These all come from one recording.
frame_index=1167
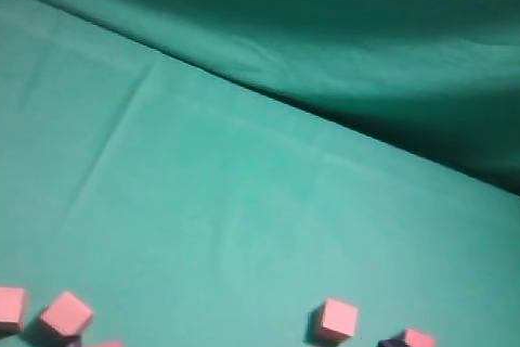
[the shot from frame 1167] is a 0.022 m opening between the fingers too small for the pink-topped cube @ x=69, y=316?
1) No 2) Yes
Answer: 2
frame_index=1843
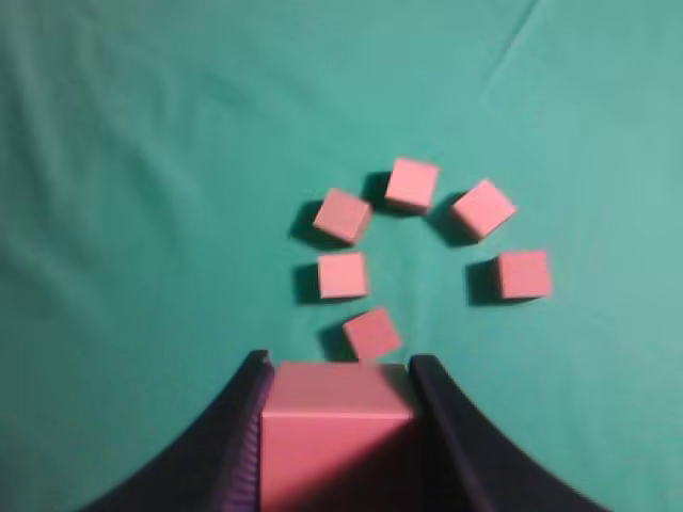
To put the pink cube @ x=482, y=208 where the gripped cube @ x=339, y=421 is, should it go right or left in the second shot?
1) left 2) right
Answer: 1
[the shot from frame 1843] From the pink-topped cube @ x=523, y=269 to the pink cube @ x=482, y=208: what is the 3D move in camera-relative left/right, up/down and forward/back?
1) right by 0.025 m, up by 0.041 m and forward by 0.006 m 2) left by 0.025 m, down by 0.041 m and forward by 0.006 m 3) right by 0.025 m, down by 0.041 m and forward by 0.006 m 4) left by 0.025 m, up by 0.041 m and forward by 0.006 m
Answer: 4
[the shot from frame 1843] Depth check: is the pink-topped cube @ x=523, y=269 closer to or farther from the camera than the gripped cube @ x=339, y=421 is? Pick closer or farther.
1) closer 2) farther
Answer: 2
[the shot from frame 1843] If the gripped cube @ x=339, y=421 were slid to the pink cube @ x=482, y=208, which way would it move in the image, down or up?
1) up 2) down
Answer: 1
